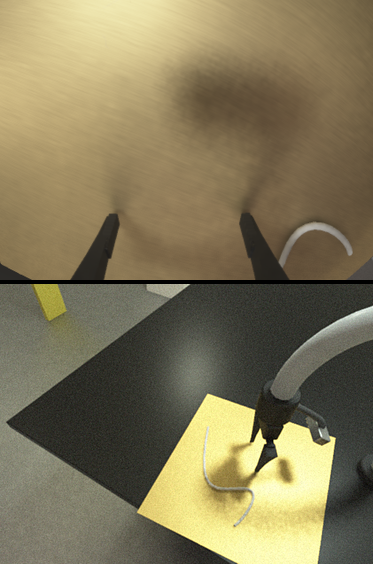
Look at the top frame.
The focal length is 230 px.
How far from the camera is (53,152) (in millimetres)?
126

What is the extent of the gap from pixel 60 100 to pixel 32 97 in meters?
0.020

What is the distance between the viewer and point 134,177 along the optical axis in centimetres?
13.4

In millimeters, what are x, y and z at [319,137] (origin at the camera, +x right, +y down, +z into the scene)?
(81, -3, 124)

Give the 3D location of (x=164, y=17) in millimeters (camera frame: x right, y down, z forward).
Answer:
(-10, -58, 98)

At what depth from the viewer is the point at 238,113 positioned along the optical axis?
11.8cm

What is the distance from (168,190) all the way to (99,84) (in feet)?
0.241

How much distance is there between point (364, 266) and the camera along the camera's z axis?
5.455 feet

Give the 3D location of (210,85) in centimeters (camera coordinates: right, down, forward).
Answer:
(1.2, -2.7, 11.2)

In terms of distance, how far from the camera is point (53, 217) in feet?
0.490

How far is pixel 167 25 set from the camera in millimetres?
99

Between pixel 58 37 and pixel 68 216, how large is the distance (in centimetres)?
12.3

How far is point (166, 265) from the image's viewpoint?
17.2 centimetres

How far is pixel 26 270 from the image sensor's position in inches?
7.44

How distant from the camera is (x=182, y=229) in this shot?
0.503 feet
